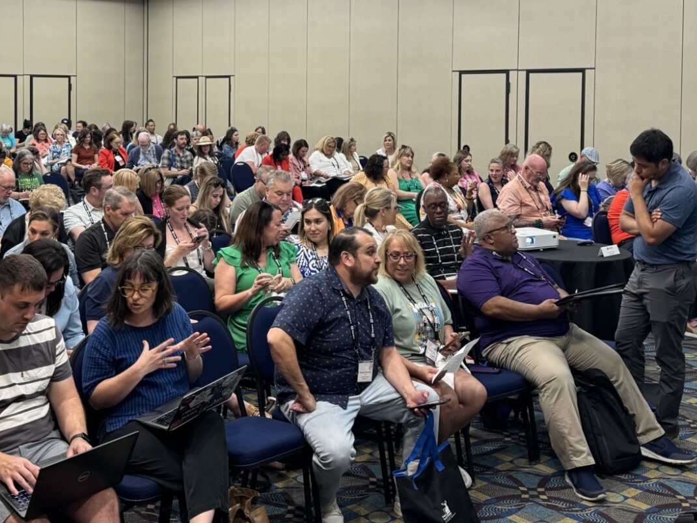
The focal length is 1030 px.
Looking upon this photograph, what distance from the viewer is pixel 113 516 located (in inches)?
127

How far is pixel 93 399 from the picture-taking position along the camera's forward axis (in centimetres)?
356

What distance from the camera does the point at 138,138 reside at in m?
15.7

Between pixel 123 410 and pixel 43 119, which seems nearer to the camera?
pixel 123 410

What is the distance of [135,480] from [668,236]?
3.01 metres

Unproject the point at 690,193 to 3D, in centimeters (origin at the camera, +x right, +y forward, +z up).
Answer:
(166, 516, 33)

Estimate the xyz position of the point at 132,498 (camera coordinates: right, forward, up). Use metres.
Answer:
(-0.71, 3.35, -0.78)

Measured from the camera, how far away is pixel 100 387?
353 centimetres

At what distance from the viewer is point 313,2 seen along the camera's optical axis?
19048 millimetres

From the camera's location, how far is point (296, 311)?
160 inches

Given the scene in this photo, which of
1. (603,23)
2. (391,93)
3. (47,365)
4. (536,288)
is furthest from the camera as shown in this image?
(391,93)

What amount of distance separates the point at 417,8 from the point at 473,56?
156cm

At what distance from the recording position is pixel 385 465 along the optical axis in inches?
173

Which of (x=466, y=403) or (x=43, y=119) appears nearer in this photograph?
(x=466, y=403)

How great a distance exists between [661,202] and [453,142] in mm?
11585

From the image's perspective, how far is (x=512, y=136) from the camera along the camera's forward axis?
1564cm

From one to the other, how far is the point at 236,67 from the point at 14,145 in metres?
4.93

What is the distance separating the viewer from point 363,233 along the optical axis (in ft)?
13.7

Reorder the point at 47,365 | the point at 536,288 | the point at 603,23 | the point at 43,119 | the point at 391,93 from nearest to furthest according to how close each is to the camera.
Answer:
the point at 47,365 → the point at 536,288 → the point at 603,23 → the point at 391,93 → the point at 43,119

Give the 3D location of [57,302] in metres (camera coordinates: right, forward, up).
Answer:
(-1.33, 4.63, -0.19)

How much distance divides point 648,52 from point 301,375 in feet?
36.3

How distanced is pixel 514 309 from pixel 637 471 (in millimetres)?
933

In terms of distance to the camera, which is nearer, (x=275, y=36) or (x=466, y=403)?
(x=466, y=403)
